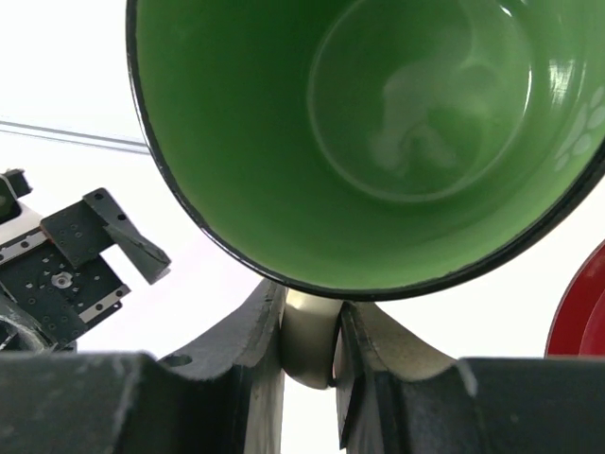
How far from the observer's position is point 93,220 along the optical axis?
14.72 inches

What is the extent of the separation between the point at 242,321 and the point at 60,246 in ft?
1.077

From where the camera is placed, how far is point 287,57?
14.0 centimetres

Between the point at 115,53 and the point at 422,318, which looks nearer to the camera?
the point at 422,318

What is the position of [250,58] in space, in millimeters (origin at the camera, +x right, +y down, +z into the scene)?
(-17, -55, 131)

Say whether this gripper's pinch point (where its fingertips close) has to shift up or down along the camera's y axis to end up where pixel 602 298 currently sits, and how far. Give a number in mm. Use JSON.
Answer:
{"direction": "down", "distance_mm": 35}

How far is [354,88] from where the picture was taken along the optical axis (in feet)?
0.477

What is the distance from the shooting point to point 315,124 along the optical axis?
0.148 meters

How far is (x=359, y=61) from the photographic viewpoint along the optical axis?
0.473ft

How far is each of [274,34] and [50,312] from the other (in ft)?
1.028

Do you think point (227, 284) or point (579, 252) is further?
point (227, 284)

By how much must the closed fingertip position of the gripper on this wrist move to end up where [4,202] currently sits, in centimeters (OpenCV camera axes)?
(-25.5, -3.9, 19.8)

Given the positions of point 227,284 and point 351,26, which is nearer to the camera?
point 351,26

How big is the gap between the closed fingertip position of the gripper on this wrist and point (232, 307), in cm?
91.4

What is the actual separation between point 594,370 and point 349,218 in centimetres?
9.8

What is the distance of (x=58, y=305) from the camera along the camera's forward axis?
34.1 cm

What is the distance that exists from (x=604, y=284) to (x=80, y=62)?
2.925ft

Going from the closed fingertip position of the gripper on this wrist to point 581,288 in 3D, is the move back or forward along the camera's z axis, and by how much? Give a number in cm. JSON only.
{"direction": "forward", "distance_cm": 14.5}

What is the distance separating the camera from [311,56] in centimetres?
14.5

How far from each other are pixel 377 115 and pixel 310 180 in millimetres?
34

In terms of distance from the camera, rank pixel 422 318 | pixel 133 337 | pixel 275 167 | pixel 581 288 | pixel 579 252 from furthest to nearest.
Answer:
pixel 133 337 > pixel 422 318 > pixel 579 252 > pixel 581 288 > pixel 275 167

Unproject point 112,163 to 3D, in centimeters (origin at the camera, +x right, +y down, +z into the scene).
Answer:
(-45.4, -15.3, 97.2)

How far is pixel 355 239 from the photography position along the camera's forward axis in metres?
0.118

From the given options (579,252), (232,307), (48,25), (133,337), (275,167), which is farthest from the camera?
(232,307)

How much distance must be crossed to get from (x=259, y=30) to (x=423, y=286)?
98mm

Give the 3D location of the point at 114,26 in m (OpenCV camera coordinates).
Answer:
(-0.333, -0.356, 0.719)

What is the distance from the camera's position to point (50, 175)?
0.920 metres
